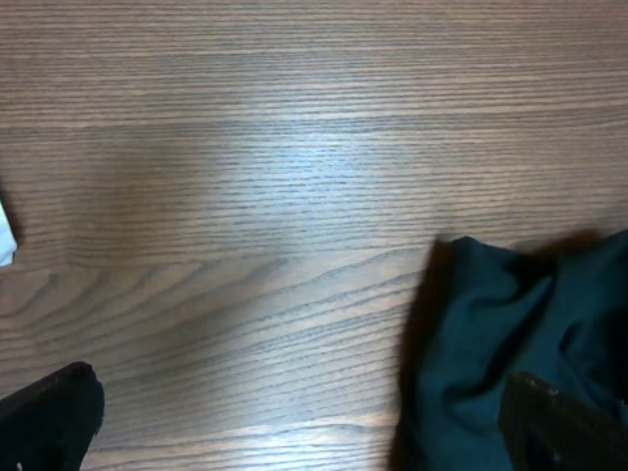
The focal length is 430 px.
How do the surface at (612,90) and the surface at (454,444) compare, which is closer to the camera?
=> the surface at (454,444)
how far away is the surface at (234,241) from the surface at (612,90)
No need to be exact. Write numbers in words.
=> thirty centimetres
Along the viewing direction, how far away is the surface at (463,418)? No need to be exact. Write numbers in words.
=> twenty-seven centimetres
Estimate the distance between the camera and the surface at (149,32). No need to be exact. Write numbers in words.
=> twenty-six centimetres
